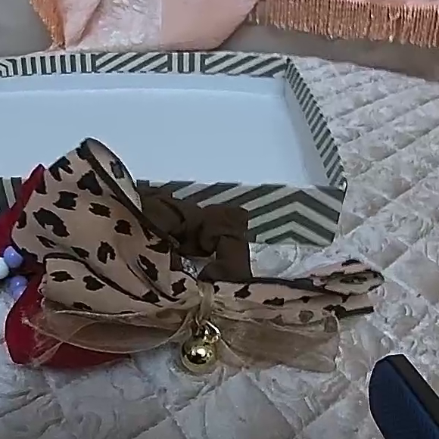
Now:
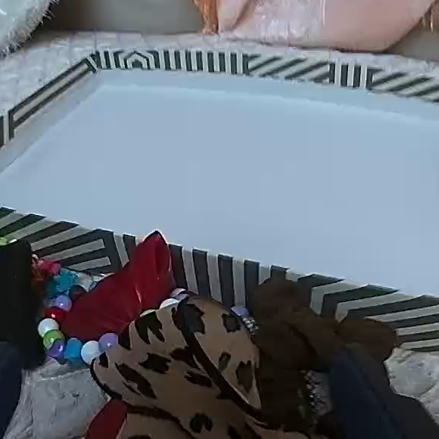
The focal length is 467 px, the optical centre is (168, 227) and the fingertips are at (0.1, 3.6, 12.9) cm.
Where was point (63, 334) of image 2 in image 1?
out of view
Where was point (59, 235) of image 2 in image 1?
out of view
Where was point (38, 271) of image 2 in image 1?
out of view
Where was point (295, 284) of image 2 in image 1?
[159, 189]
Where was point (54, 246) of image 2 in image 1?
out of view
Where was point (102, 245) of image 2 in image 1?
out of view
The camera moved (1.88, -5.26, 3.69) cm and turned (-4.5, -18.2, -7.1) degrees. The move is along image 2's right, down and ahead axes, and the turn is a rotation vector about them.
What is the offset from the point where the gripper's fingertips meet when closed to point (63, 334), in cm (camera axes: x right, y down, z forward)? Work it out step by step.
In image 1: out of view, so can't triangulate
Depth ≈ 19.1 cm
Right of the camera ≈ -4.4 cm
Down from the camera ≈ 4.5 cm
Offset = (right, down, depth) - fingertips = (-4.4, 4.5, 19.1) - (0.1, 3.6, 12.9) = (-4.5, 0.9, 6.2) cm
Between the fingers? no
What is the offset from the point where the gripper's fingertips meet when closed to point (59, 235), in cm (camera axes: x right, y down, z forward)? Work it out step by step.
In image 1: out of view, so can't triangulate
Depth ≈ 22.1 cm
Right of the camera = (x - centre x) * depth / focal length = (59 - 168) * 22.1 / 467 = -5.2 cm
Down from the camera = (y - centre y) * depth / focal length = (235 - 227) * 22.1 / 467 = 0.4 cm
Offset = (right, down, depth) - fingertips = (-5.2, 0.4, 22.1) - (0.1, 3.6, 12.9) = (-5.3, -3.2, 9.2) cm
Between the fingers? no
